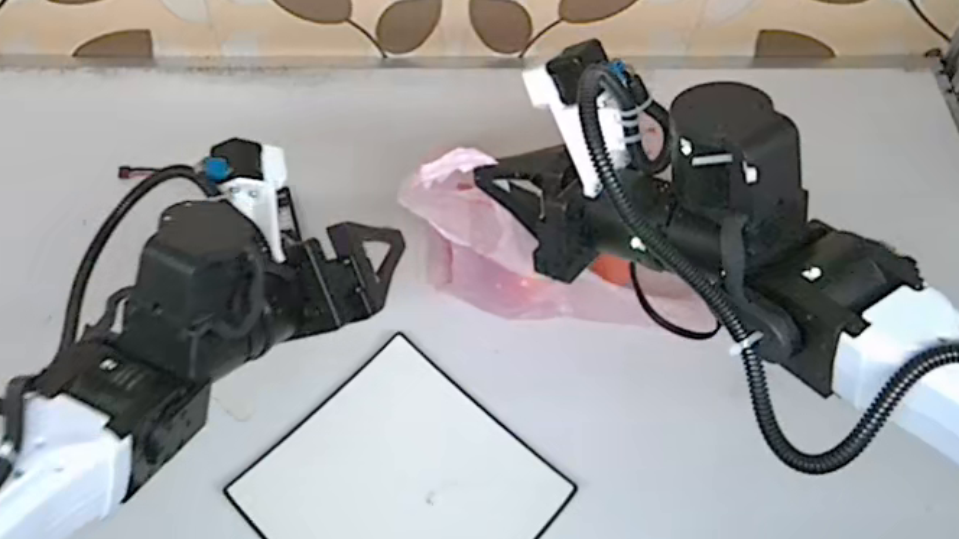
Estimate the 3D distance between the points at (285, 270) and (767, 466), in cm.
33.2
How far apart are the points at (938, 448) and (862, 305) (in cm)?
7.8
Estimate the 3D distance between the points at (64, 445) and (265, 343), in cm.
17.4
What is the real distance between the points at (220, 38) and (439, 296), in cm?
43.4
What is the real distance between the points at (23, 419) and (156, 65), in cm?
73.8
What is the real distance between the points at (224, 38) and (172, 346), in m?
0.675
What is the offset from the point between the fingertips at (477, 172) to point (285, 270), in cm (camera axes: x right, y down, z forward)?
-13.4, 6.7, -3.1
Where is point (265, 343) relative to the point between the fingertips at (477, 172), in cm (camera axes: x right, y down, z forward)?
-14.5, 11.3, -5.7
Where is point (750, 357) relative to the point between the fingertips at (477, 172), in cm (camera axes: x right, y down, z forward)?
13.2, 10.0, -18.5
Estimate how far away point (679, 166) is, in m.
0.606
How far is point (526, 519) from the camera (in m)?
0.879
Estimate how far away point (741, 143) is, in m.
0.573
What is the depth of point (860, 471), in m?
0.526
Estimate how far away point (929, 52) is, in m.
1.263
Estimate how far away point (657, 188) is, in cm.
66.4
